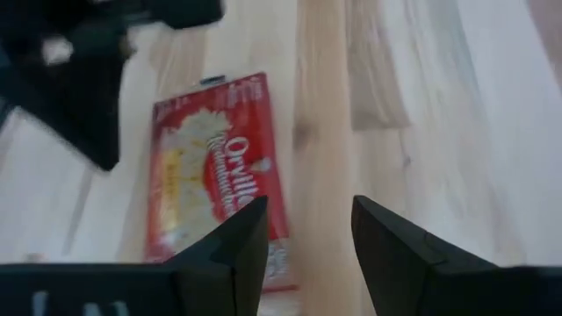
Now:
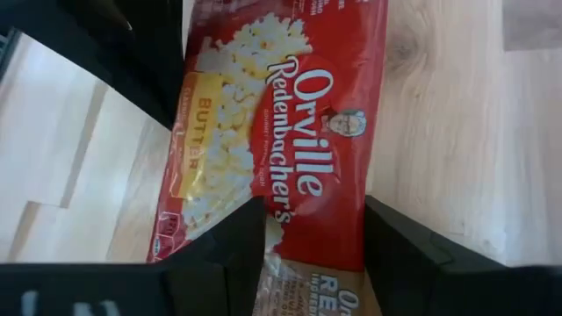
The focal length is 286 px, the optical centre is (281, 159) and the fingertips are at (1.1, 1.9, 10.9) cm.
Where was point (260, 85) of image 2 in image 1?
[204, 151]
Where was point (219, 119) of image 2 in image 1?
[182, 176]
